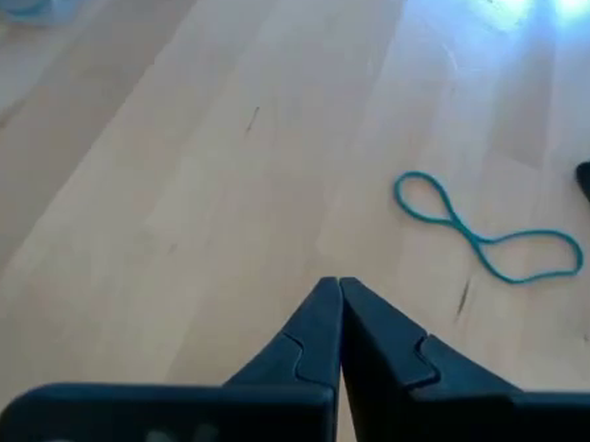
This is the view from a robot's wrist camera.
The depth gap between the spot at (350, 224) and the farther spot at (564, 4) is 15.1 centimetres.
The camera sees the spot at (452, 184) at a depth of 29.4 centimetres.
Measured from the camera, the spot at (136, 93) is 25.9 centimetres away.
The camera is separated from the spot at (295, 128) by 27.8 centimetres.
From the viewpoint of this photo, the spot at (189, 116) is 26.2 centimetres away.
The spot at (275, 313) is at a depth of 22.9 centimetres.
